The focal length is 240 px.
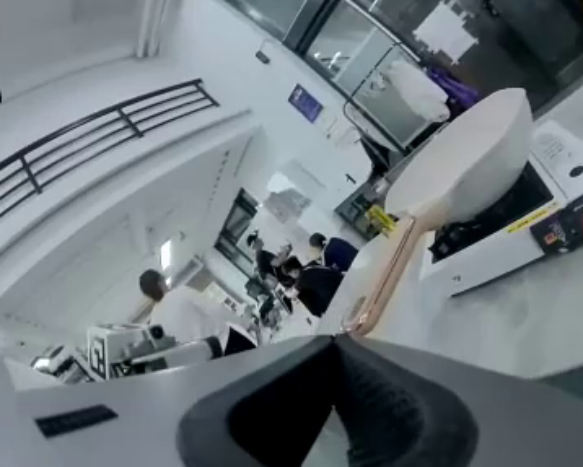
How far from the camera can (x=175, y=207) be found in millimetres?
4027

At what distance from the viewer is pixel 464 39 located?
1.648 meters

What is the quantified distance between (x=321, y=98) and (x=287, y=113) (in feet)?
1.864

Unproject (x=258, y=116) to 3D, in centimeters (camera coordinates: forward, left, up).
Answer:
(335.7, 51.6, 167.4)

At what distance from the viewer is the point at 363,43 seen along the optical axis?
7.487 feet

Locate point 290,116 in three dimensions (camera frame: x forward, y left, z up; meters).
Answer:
(3.067, 0.042, 1.543)

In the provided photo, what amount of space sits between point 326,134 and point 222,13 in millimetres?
2212

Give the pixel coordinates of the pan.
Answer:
(474, 171)

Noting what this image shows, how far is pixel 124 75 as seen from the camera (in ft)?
9.642

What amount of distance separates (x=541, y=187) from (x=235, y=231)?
18.498ft

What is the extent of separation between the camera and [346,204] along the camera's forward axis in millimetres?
3206

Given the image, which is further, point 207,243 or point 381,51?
point 207,243

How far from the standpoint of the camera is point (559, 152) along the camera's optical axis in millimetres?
227

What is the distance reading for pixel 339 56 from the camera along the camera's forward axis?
2.539 m

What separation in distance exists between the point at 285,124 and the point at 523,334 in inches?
134.36

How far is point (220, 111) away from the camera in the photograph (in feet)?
10.443

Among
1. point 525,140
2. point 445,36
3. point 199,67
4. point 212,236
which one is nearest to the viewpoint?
point 525,140

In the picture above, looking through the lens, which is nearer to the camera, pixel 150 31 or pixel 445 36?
pixel 445 36
